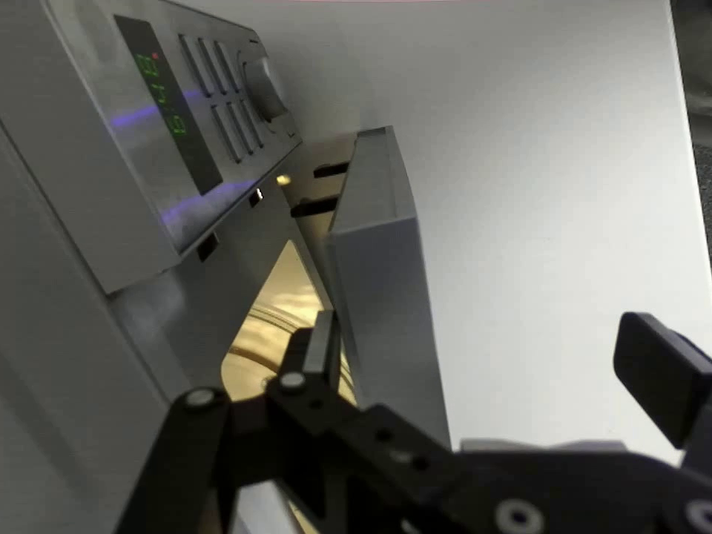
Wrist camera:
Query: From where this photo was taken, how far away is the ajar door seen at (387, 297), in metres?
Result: 0.16 m.
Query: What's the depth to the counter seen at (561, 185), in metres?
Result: 0.38 m.
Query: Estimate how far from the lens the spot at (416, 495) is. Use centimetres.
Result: 8 cm.
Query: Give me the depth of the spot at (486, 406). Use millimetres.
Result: 454 mm.
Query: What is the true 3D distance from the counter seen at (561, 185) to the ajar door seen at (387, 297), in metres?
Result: 0.27 m.
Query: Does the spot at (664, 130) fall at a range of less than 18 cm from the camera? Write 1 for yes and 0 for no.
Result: 0
